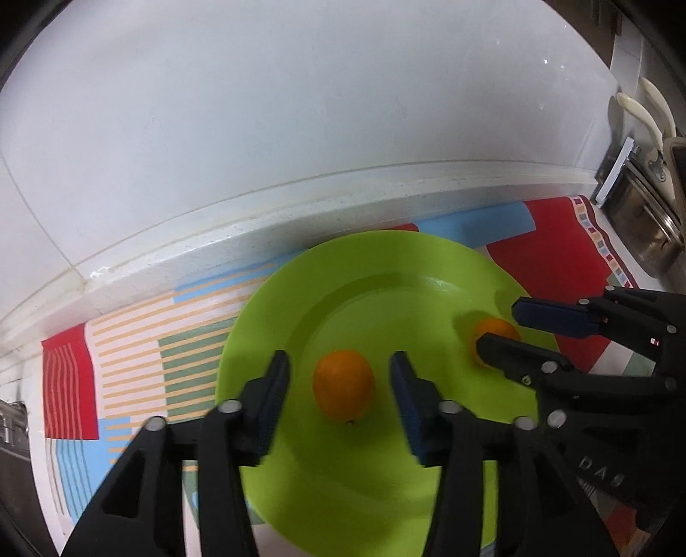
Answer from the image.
Looking through the camera, point 314,246 is about 189 millimetres away.
Looking through the camera, point 441,199 is about 195 millimetres away.
In this image, the depth of point 322,229 is roughly 181 millimetres.
The range from the camera to point 219,407 is 75 millimetres.
From where the picture was taken, point 321,225 is about 178 millimetres away.
The distance from the camera to point 464,179 is 194 millimetres.
From the lens, point 478,178 is about 198 millimetres away.
